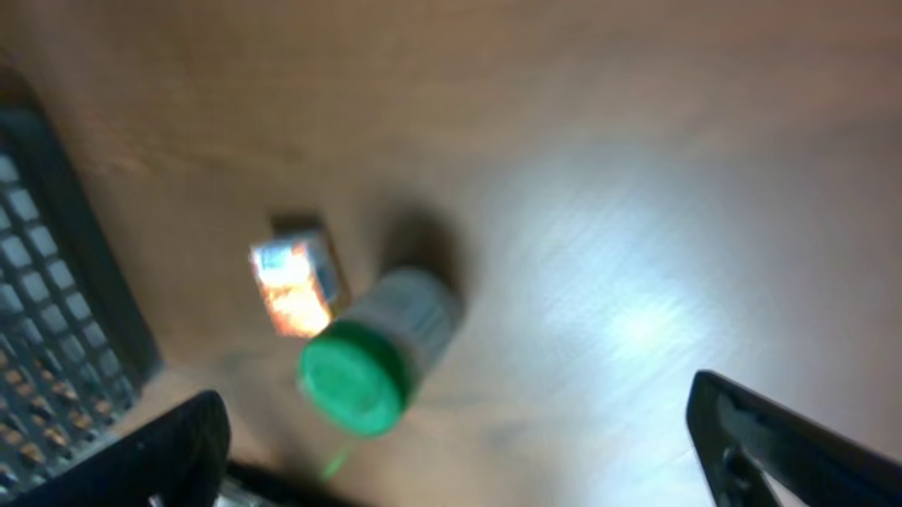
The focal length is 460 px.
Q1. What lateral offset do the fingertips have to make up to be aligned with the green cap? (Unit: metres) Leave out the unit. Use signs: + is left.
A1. +0.052

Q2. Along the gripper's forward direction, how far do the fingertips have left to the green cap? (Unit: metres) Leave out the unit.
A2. 0.126

